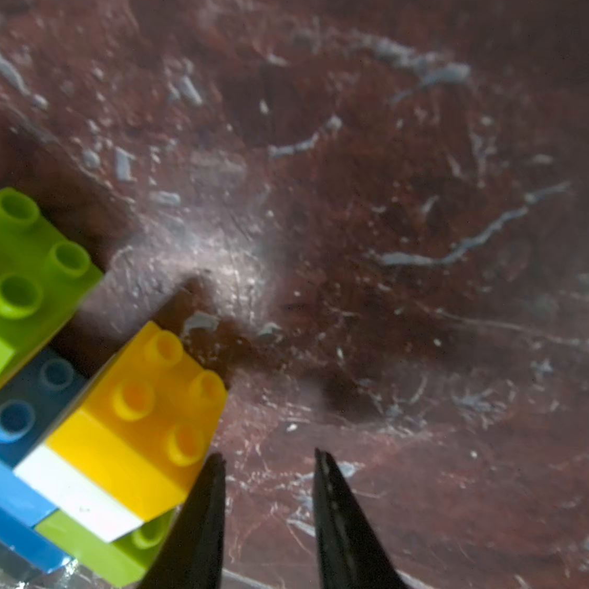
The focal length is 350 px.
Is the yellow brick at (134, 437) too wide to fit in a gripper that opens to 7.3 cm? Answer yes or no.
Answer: no
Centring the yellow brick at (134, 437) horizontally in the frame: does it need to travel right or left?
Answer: right
